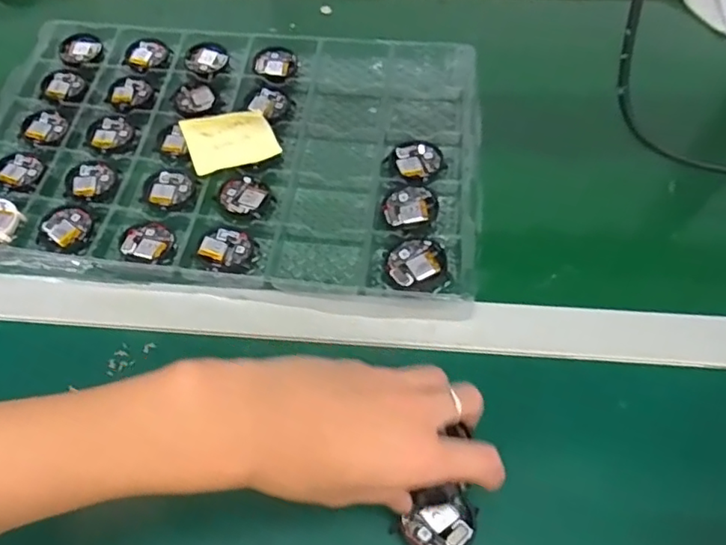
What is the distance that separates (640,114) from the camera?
28.32 inches

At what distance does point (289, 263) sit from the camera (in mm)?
448

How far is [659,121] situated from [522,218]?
0.566 ft

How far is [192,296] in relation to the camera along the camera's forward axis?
42.2 cm

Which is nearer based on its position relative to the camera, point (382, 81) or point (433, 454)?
point (433, 454)

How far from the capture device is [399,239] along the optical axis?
45.8 cm

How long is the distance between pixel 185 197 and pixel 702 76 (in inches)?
21.93

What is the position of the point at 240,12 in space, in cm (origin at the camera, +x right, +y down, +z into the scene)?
(-14.3, -29.2, 66.2)

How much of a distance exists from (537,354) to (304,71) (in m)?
0.349

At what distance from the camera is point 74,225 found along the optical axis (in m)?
0.446

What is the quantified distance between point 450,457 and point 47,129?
0.467m

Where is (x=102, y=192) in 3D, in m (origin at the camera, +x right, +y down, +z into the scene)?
(-0.226, -0.069, 0.475)

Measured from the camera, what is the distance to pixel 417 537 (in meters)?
0.337

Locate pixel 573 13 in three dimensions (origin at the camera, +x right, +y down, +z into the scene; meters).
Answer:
(0.218, -0.275, 0.692)

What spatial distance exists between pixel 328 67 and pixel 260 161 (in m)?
0.144

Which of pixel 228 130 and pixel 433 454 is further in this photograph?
pixel 228 130

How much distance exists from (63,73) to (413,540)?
0.539 meters

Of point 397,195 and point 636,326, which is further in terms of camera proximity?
point 397,195

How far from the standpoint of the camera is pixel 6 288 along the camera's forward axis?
16.65 inches

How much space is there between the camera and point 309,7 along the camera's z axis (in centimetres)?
65.9

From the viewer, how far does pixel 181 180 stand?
489 millimetres

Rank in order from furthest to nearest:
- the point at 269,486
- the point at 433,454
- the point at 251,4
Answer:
the point at 251,4 > the point at 433,454 > the point at 269,486

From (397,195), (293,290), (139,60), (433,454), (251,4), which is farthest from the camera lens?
(251,4)
